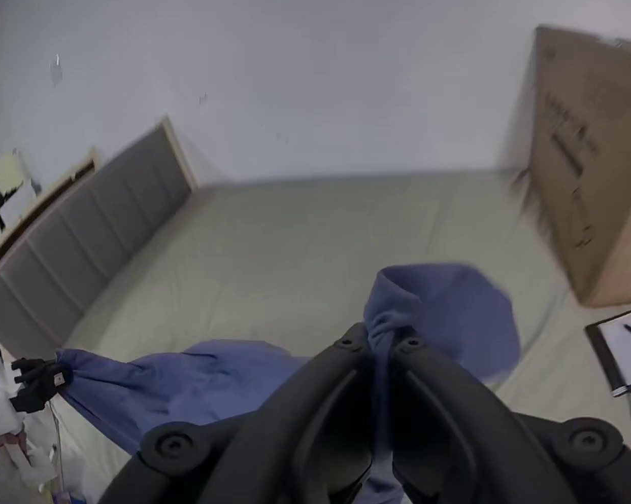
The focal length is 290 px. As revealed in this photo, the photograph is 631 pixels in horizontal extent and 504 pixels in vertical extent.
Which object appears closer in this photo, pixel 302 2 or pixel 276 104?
pixel 302 2

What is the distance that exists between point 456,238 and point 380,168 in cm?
45.8

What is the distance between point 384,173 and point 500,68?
0.558 metres

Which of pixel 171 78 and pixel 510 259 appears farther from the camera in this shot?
pixel 171 78

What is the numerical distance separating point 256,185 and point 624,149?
122.5 centimetres

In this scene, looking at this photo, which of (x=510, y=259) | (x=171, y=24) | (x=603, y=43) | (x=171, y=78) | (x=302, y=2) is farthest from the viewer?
(x=171, y=78)

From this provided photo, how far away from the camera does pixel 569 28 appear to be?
1.374 ft

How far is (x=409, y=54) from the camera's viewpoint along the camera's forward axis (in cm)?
70.1

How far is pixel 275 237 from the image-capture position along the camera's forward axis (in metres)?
0.896

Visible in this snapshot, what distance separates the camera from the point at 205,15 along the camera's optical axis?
0.821 metres

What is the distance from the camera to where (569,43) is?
342mm

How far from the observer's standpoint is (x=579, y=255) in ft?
1.435

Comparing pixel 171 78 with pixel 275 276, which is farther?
pixel 171 78

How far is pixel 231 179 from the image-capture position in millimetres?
1361

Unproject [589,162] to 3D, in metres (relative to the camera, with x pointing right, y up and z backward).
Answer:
(0.538, 0.162, -0.373)

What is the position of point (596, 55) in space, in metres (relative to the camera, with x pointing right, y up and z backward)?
(0.502, 0.350, -0.259)

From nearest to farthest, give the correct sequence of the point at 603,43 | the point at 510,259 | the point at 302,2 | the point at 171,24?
1. the point at 603,43
2. the point at 510,259
3. the point at 302,2
4. the point at 171,24

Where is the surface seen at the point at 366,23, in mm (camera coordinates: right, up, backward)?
(122, 689, -678)

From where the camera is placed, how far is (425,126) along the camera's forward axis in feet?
2.773

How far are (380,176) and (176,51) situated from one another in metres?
1.042

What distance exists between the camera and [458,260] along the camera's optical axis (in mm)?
632

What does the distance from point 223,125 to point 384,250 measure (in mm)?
910

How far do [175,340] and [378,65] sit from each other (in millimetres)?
987
